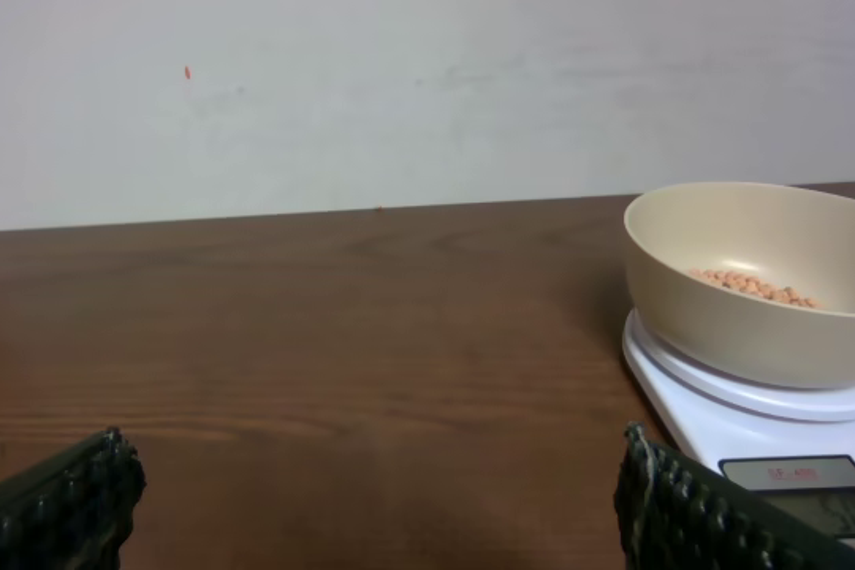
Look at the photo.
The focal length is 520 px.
Prompt: What is the two-direction offset between the gripper axis and the display at (838,512)? No need to be exact.
Response: That's 21 cm to the right and 12 cm down.

Prompt: Advance the TCP 10 cm along its approach direction: would it remain short of the bowl at (795,236)? Reply YES or NO.
Response: YES

Prompt: To center the gripper on the scale at (792,442), go left or right?
Response: Right, judging by the image.

Prompt: Looking down the gripper's axis, how far ahead of the tips is the scale at (792,442)? No need to be exact.
Response: It's 13 cm.

